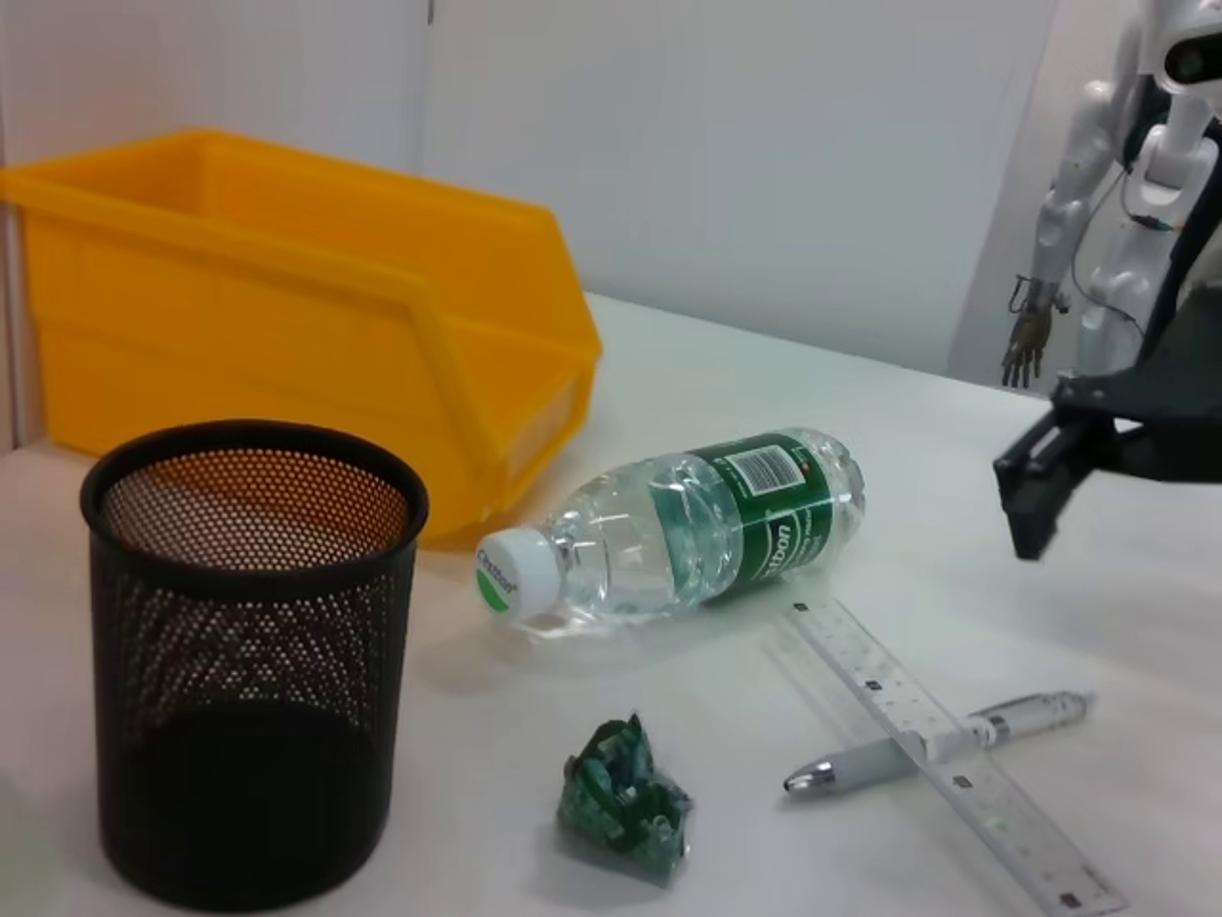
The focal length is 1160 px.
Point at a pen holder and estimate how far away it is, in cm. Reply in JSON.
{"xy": [251, 669], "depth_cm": 26.9}
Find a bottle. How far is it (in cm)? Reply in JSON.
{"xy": [678, 526], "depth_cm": 42.7}
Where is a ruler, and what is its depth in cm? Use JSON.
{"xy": [940, 763], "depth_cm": 39.1}
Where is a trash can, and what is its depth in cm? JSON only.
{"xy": [289, 287], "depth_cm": 42.6}
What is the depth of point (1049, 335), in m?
2.276
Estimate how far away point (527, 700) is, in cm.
39.6
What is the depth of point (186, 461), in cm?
31.2
